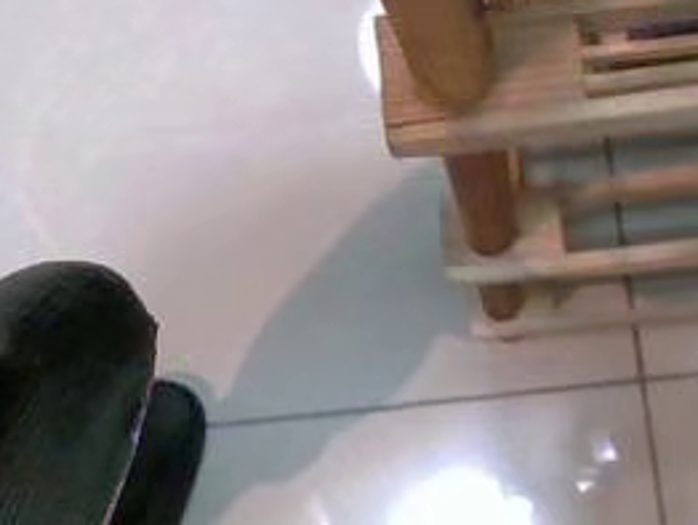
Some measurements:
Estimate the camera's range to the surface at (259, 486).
70.6 cm.
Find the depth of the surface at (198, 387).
72.9 cm.
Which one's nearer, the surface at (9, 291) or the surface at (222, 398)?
The surface at (9, 291).
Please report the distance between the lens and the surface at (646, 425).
66.8 cm.
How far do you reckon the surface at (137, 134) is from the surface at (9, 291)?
71.0 cm.
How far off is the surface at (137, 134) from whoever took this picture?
77.9 cm.
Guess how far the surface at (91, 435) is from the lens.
9.0 cm.
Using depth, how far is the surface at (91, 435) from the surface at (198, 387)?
64.7 cm.
